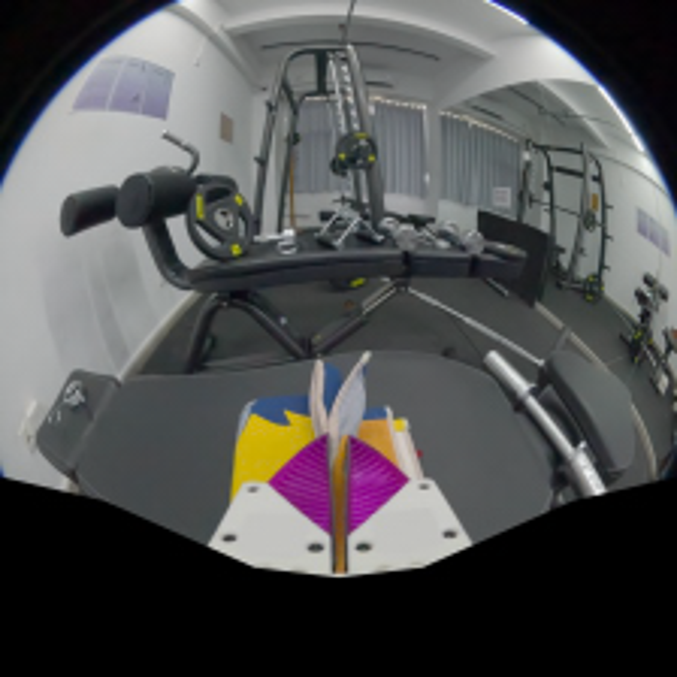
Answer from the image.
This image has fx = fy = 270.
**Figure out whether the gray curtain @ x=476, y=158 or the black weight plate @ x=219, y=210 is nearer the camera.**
black weight plate

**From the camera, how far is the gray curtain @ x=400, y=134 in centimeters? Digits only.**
352.6

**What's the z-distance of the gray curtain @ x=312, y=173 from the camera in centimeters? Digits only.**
385.5

